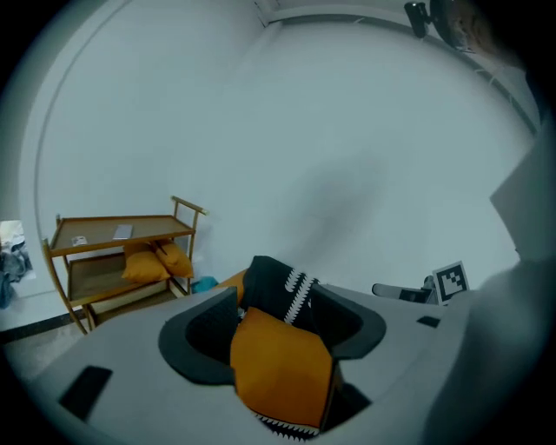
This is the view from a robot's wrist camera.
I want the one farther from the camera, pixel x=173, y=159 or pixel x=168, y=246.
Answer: pixel x=173, y=159
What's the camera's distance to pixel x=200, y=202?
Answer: 800 mm
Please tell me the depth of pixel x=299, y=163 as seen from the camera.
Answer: 567 mm
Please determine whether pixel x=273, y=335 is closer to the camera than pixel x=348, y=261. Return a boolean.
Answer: true
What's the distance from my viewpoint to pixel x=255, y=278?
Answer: 572 mm
